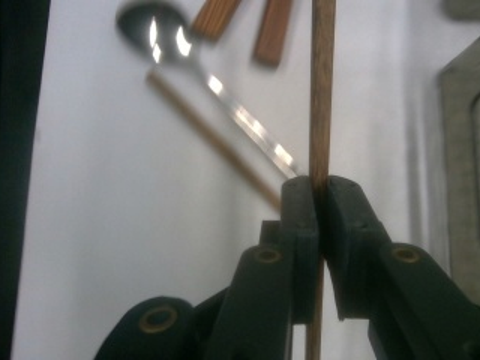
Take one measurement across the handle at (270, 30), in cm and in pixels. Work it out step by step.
True size ≈ 1.5 cm
Endpoints: (259, 28), (284, 34)
Size in pixels = √((284 - 259)² + (34 - 28)²) = 26 px
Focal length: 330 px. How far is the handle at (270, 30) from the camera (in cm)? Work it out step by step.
Distance from the camera = focal length · true size / size in pixels = 330 · 1.5 / 26 = 19.0 cm
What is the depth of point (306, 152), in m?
0.195
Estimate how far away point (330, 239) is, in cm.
8.7
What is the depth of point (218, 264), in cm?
18.2
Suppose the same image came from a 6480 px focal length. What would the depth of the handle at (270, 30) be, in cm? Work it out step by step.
Distance from the camera = focal length · true size / size in pixels = 6480 · 1.5 / 26 = 373.8 cm
